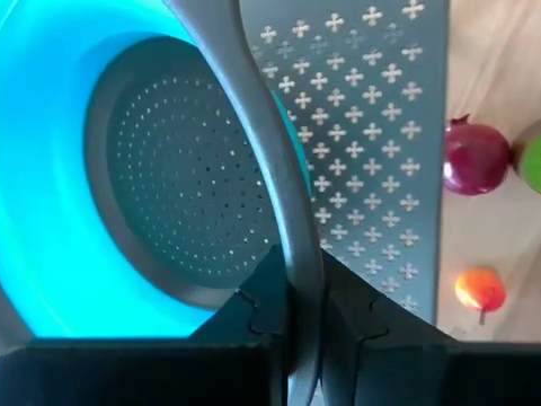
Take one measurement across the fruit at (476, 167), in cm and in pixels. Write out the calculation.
True size: about 4.5 cm
Endpoints: (475, 194), (479, 124)
Size in the image = sqrt((479 - 475)^2 + (194 - 124)^2) = 70 px
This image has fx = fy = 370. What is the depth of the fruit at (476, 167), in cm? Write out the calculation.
Distance = focal length * true size / size in the image = 370 * 4.5 / 70 = 23.8 cm
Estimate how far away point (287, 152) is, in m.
0.08
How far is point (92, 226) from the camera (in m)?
0.19
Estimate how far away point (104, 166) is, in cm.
18.1
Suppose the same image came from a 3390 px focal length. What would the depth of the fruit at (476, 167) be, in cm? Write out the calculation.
Distance = focal length * true size / size in the image = 3390 * 4.5 / 70 = 217.9 cm
